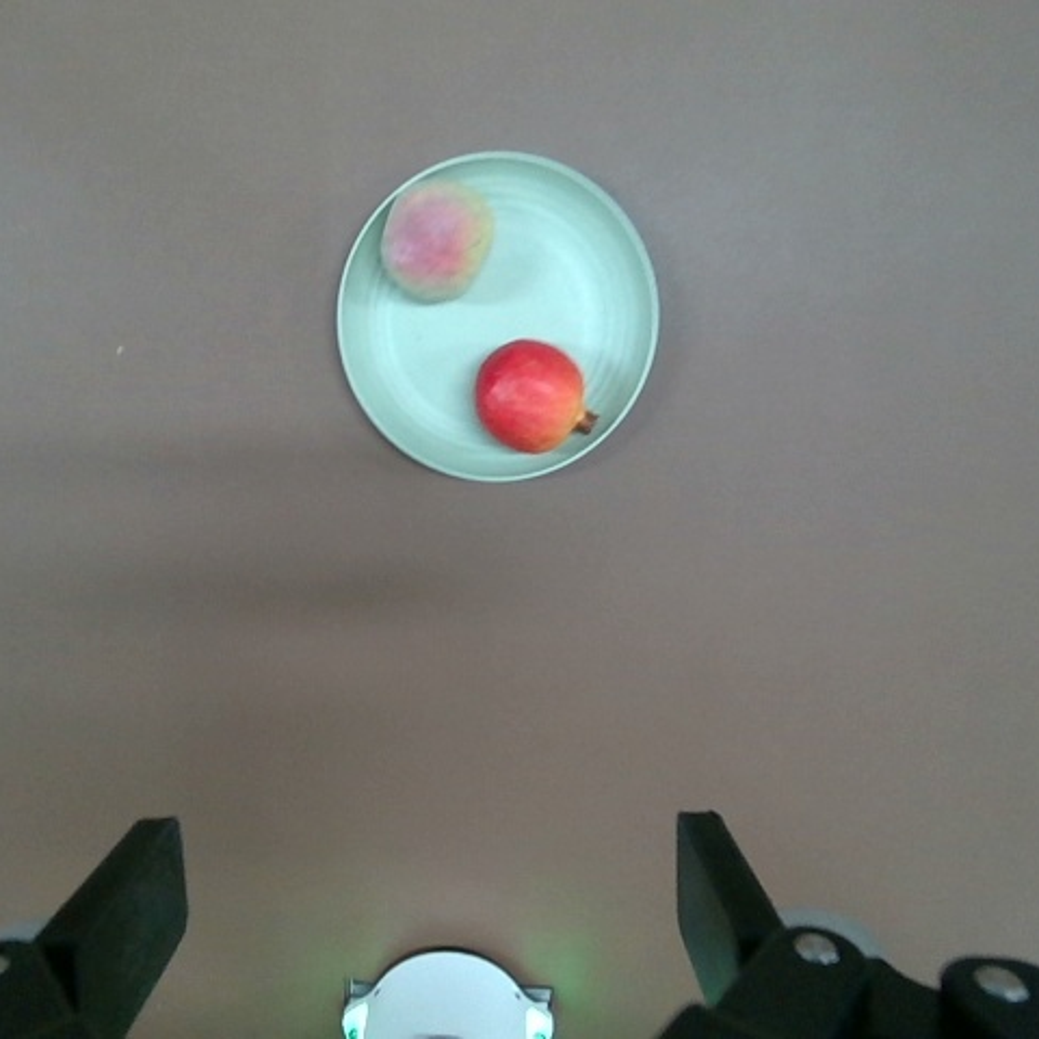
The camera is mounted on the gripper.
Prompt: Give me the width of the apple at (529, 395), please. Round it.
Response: 7 centimeters.

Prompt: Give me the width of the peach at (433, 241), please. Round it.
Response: 6 centimeters.

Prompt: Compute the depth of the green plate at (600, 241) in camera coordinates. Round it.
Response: 58 centimeters.

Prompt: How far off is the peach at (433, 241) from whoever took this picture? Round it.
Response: 53 centimeters.

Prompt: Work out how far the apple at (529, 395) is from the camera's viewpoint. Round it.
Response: 55 centimeters.

